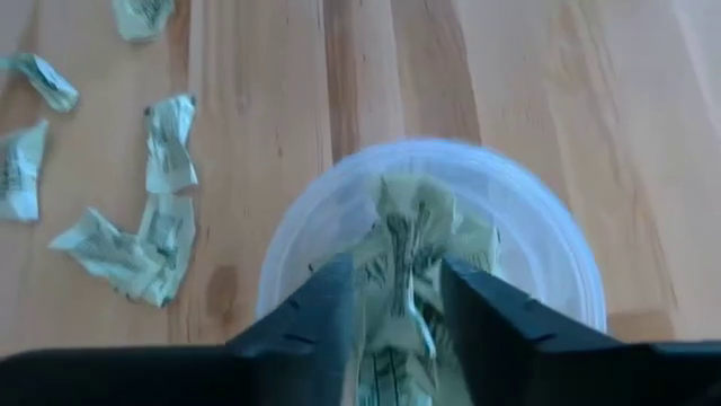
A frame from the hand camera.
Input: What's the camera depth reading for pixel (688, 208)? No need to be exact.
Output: 0.20 m
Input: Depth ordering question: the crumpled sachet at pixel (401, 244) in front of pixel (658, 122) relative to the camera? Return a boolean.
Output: True
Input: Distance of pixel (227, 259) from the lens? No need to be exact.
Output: 0.20 m
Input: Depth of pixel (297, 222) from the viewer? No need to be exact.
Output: 0.12 m
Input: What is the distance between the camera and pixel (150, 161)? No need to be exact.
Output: 0.21 m
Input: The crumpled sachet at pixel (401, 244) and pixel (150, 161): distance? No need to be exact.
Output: 0.17 m
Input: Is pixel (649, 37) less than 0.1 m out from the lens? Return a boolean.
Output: False
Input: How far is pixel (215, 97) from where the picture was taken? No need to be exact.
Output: 0.23 m
